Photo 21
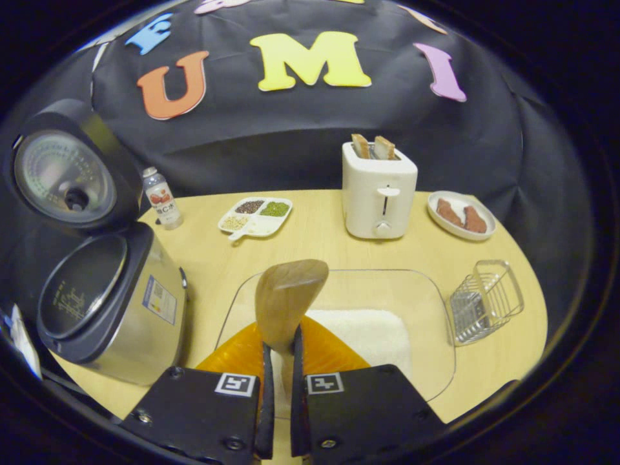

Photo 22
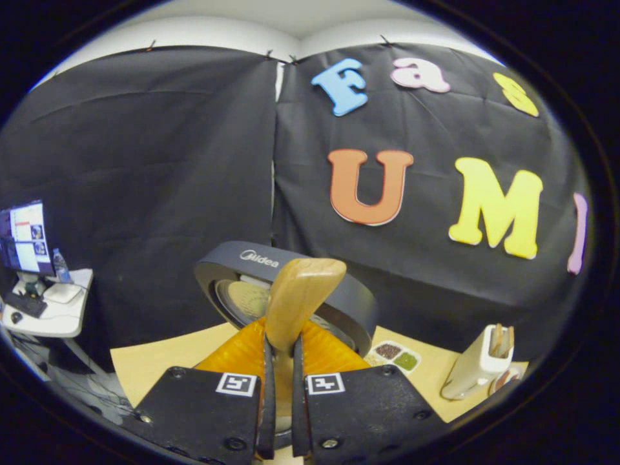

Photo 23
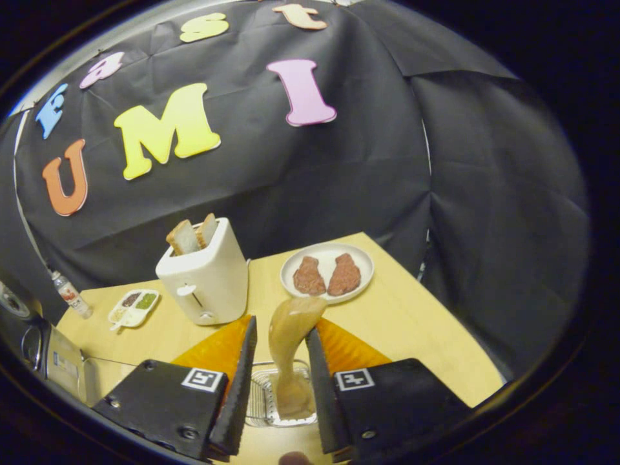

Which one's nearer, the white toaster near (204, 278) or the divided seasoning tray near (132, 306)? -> The white toaster
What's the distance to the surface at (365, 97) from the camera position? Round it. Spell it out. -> Twenty-three inches
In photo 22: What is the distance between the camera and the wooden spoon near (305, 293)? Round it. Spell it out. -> Four inches
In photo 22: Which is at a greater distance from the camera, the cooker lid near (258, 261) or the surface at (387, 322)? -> The surface at (387, 322)
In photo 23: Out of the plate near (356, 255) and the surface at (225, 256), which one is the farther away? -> The plate near (356, 255)
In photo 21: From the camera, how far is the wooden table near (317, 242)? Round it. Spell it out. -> Sixteen inches
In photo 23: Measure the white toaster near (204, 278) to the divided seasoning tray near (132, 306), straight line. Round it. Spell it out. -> Thirteen inches
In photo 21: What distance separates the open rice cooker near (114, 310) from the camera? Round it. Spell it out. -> Four inches
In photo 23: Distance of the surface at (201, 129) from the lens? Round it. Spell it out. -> Twenty inches
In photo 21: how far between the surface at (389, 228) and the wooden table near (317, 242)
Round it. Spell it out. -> Six inches
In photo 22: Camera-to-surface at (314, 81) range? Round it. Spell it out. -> Twenty-nine inches
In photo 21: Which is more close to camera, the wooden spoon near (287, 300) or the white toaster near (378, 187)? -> The wooden spoon
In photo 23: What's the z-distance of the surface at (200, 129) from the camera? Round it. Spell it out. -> Twenty inches
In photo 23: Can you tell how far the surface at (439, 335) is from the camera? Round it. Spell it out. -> Ten inches
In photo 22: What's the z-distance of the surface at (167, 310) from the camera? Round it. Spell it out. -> Thirty-six inches
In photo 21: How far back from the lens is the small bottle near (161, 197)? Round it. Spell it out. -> Sixteen inches
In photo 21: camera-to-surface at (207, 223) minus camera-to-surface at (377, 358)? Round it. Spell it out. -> Twelve inches
